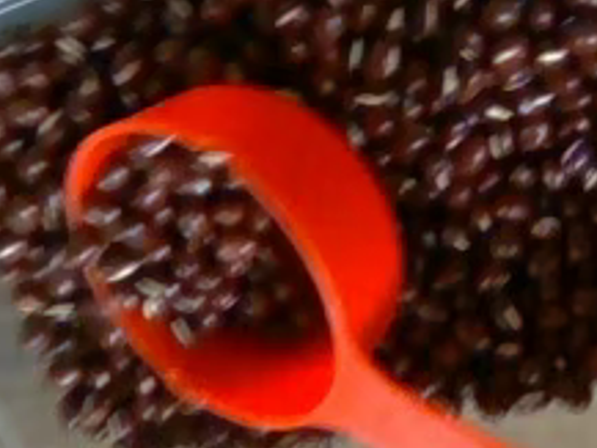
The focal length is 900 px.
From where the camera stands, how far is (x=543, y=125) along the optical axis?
0.146 meters

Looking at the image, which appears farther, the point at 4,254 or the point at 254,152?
the point at 4,254

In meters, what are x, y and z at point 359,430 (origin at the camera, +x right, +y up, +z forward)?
(0.010, -0.032, 0.139)

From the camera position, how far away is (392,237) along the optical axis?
0.151m

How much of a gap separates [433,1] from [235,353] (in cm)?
7.2

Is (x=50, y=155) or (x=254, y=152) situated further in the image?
(x=50, y=155)

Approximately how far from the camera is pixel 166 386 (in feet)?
0.568

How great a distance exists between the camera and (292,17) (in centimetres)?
14.4

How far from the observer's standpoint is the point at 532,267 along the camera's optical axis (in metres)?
0.156

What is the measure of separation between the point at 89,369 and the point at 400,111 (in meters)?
0.080

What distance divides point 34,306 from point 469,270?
0.083 metres

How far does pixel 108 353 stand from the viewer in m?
0.174

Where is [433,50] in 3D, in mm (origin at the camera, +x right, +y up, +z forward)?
(22, 28, 143)

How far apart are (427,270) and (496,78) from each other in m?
0.037

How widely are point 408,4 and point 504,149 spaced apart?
0.096ft

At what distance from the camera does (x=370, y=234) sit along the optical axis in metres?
0.145

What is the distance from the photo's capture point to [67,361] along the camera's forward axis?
0.176m

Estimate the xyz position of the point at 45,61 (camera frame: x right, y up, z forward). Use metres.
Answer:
(-0.043, 0.027, 0.154)

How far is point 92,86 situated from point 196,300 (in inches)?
1.67

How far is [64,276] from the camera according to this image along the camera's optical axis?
168mm

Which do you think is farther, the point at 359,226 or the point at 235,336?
the point at 235,336
